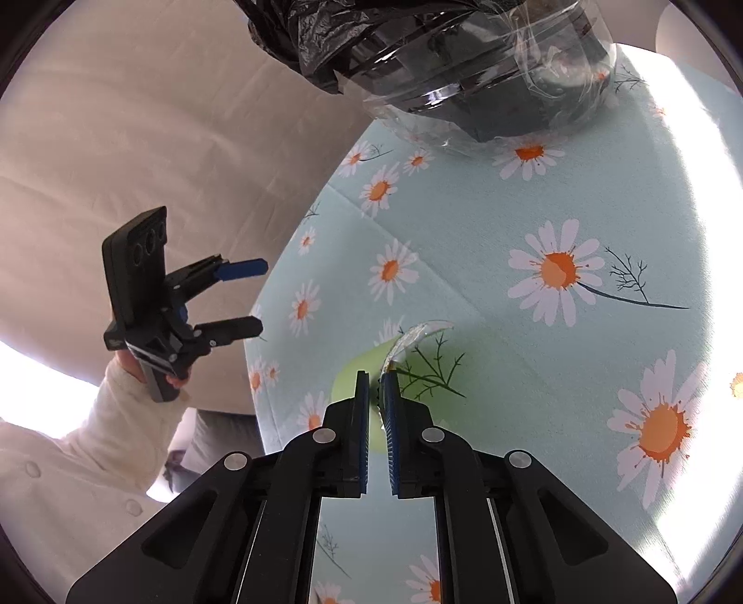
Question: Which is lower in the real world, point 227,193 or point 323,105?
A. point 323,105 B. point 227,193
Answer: A. point 323,105

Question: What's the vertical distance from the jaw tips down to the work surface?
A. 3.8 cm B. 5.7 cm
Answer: B. 5.7 cm

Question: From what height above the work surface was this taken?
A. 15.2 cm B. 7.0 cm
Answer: A. 15.2 cm

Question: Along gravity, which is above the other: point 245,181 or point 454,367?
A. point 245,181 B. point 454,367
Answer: A. point 245,181

